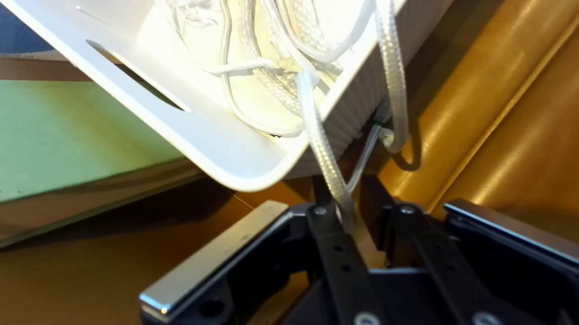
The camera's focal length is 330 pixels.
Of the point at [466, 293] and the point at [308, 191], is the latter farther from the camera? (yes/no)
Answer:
yes
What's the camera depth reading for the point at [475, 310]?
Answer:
7.2 centimetres
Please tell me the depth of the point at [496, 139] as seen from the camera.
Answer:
26.2 centimetres
